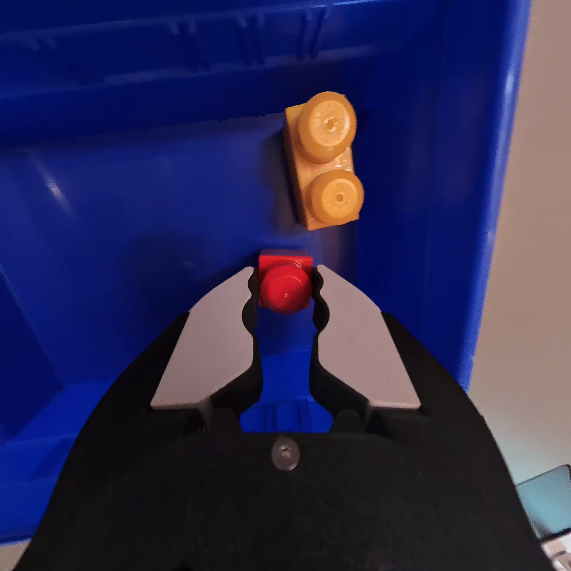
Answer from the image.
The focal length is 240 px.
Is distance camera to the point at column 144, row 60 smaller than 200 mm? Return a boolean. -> True
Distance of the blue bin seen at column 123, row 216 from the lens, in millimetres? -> About 168 mm.
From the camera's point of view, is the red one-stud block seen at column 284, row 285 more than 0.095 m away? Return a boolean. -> True
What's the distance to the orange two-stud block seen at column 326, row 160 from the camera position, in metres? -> About 0.121 m.
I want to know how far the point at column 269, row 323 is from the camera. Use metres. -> About 0.204 m.
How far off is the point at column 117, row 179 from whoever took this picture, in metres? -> About 0.160 m.
